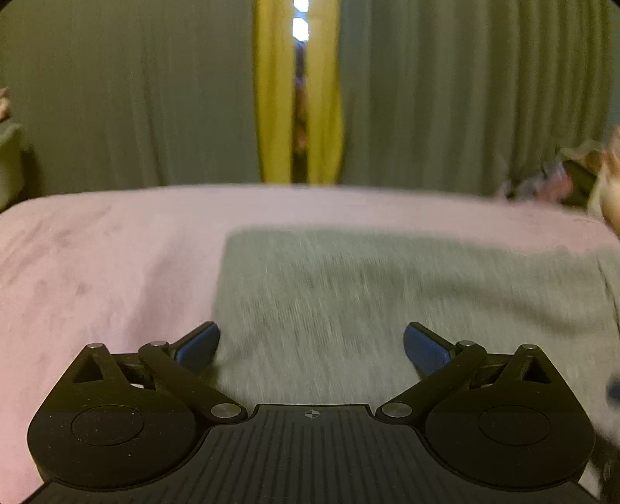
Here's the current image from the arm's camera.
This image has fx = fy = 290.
[request] Is the spot at pixel (329, 349) nearer the camera than the spot at pixel (316, 175), or is it the reverse?
[reply] spot at pixel (329, 349)
[request] Find the distance between the spot at pixel (175, 99) and the camera. Use millimeters.
[reply] 875
[request] Estimate the distance between the camera and the spot at pixel (359, 460). Use millimeters.
[reply] 46
